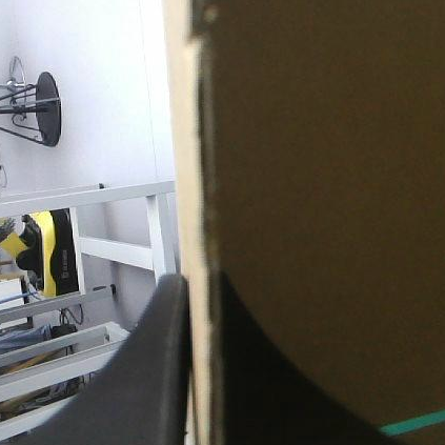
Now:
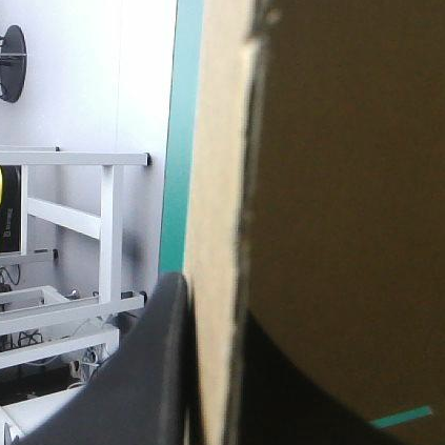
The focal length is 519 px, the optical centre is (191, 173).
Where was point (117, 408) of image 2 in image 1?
on the gripper
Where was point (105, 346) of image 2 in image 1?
hidden
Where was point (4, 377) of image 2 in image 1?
hidden
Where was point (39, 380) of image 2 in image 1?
hidden
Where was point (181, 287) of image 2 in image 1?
on the gripper
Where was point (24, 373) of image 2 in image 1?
hidden
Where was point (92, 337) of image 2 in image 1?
hidden
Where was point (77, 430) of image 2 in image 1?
on the gripper
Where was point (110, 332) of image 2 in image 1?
hidden
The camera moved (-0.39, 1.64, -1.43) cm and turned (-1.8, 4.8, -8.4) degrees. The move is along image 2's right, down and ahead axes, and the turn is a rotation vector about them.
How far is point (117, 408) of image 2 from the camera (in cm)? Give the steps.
In image 1: it moves with the camera, so can't triangulate
Depth ≈ 6.8 cm
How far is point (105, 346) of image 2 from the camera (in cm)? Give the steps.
In image 1: hidden, so can't triangulate
Depth ≈ 193.0 cm
